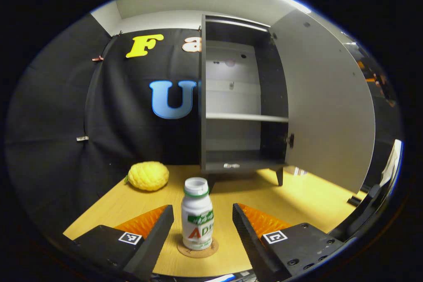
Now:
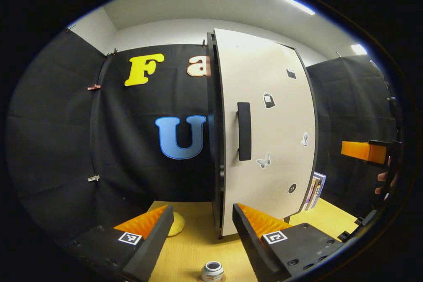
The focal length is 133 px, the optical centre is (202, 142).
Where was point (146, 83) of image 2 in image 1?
[145, 55]
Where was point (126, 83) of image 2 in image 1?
[127, 55]
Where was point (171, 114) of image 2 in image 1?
[165, 78]
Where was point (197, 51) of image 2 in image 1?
[192, 34]
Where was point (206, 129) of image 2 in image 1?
[196, 92]
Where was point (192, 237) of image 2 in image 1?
[176, 191]
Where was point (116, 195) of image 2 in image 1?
[102, 159]
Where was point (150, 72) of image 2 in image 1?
[150, 47]
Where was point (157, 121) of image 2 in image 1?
[151, 84]
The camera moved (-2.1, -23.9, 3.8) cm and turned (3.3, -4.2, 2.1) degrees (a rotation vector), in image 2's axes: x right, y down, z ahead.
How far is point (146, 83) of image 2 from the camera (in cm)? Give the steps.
In image 1: (145, 55)
Lens distortion: too large to triangulate
Depth by eye ≈ 77.7 cm
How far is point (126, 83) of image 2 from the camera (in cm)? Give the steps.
In image 1: (127, 55)
Lens distortion: too large to triangulate
Depth by eye ≈ 75.0 cm
